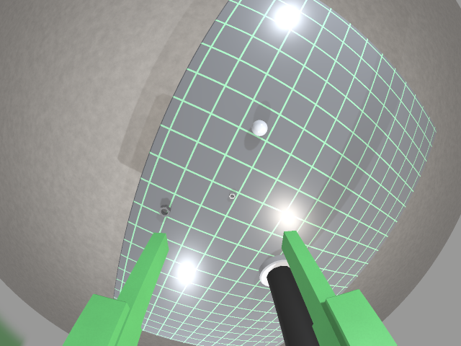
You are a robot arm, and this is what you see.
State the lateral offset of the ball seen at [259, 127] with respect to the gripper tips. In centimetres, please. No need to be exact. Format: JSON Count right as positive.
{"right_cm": 5}
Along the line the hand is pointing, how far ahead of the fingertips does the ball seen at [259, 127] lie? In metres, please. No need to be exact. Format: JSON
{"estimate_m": 0.17}
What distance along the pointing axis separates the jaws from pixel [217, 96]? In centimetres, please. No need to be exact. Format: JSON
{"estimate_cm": 19}
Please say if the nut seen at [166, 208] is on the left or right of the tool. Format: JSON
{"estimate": "left"}
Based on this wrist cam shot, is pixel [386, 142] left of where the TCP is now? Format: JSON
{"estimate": false}
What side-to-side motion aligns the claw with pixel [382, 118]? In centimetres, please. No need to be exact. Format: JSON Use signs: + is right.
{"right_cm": 34}
